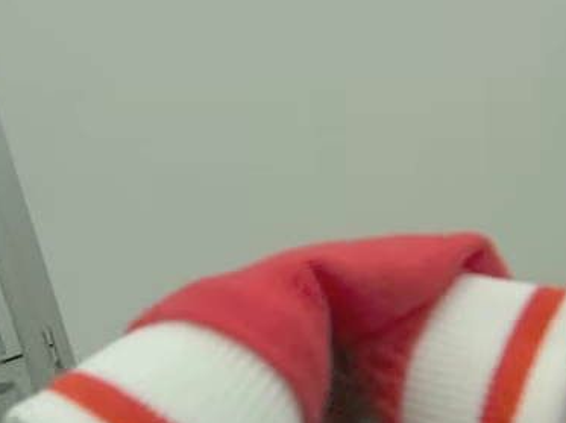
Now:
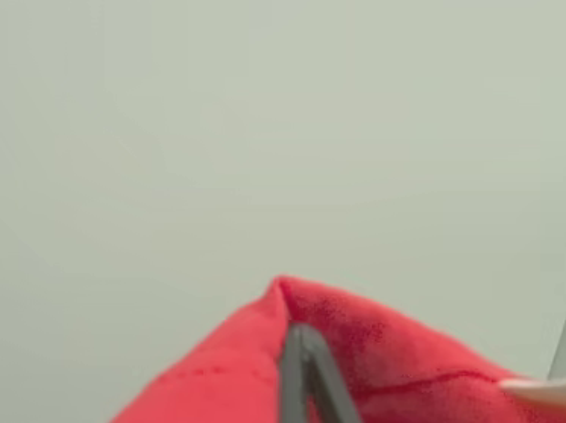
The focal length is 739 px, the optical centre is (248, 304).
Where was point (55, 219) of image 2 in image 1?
[149, 161]
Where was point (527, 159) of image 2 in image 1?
out of view
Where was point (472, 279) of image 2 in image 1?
out of view
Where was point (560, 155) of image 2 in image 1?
out of view
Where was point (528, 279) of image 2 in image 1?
out of view
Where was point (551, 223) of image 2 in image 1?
out of view
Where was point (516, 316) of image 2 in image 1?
out of view
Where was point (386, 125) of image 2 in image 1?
out of view
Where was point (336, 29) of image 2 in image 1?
out of view
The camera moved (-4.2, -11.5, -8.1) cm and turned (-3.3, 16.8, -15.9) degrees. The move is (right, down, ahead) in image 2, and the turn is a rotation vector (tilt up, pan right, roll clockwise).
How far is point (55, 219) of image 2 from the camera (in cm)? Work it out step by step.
In image 1: (149, 161)
Lens distortion: small
Without the rotation = (149, 161) rotated by (3.3, -16.8, 15.9) degrees = (-32, 48)
Shift in y = 48 - 219 = -171 px
Pixels from centre = 48 - 304 = -256 px
Depth = (focal length · move down - pixels from centre · move ahead) / shift = (739 · (-11.5) - (-256) · (-8.1)) / (-171) = (-8498.5 - 2073.6) / (-171) = -10572.1 / (-171) = 61.8 cm
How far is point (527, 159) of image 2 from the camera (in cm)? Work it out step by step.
In image 1: out of view, so can't triangulate
Estimated depth ≈ 96.2 cm
